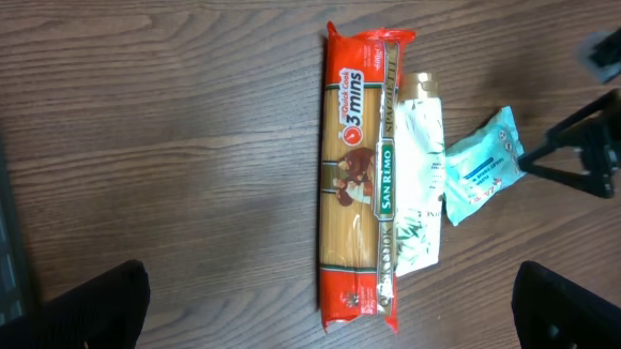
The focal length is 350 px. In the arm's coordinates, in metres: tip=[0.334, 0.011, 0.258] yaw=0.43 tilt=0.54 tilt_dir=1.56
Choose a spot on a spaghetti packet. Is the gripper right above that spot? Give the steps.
Spaghetti packet: at (358, 281)
Where the gripper would land: (259, 195)
Error right in the picture ~ 0.093 m
Error up in the picture ~ -0.080 m
Picture right, in the arm's axes = (cos(yaw), sin(yaw)) = (cos(0.43), sin(0.43)) = (0.909, 0.417)
Picture up, in the arm's axes = (-sin(yaw), cos(yaw)) = (-0.417, 0.909)
Move = error right * picture right + error up * picture up = 0.093 * (0.909, 0.417) + (-0.080) * (-0.417, 0.909) = (0.118, -0.034) m
Target = tip + move = (0.334, 0.011) + (0.118, -0.034) = (0.452, -0.023) m
Distance to move = sqrt(0.118**2 + (-0.034)**2) = 0.123 m
Lined up (within 0.02 m)? 0.123 >= 0.02, so no
